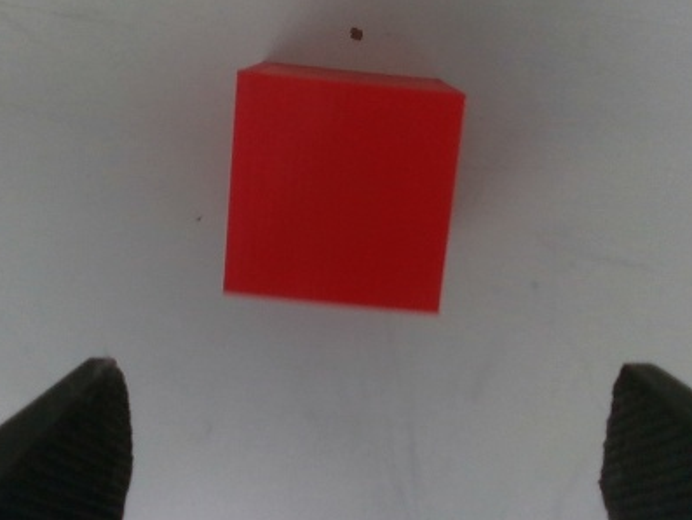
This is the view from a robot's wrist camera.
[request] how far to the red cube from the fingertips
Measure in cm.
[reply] 6.4 centimetres
